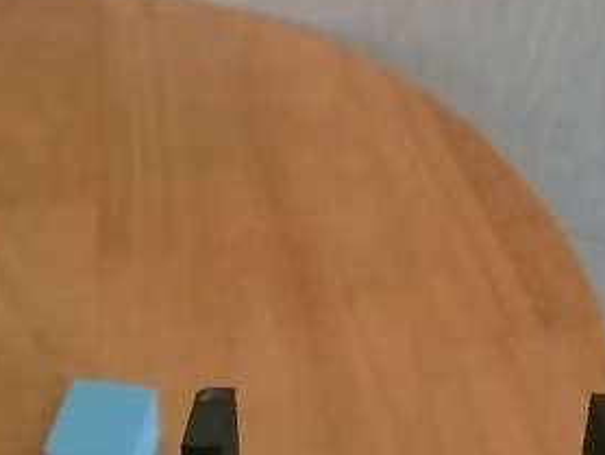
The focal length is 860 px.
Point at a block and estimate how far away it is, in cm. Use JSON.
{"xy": [107, 421], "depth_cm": 29.4}
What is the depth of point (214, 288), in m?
0.391
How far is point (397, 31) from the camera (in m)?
0.582
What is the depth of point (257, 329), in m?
0.374
